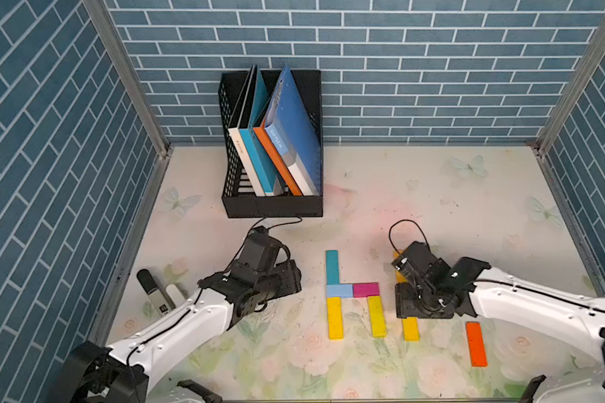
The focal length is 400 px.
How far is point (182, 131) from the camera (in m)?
1.237
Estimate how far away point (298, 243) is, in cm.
102.2
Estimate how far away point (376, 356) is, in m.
0.847
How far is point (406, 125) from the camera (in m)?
1.231
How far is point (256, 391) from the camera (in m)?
0.802
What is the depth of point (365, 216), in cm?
107.0
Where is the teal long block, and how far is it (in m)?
(332, 264), 0.981 m
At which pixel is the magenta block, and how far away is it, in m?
(359, 290), 0.919 m
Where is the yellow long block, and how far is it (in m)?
(335, 311), 0.898 m
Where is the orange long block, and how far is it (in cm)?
(478, 358), 83.8 cm
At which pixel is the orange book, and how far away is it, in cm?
(276, 158), 91.5 cm
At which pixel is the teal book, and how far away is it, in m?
(271, 186), 0.997 m
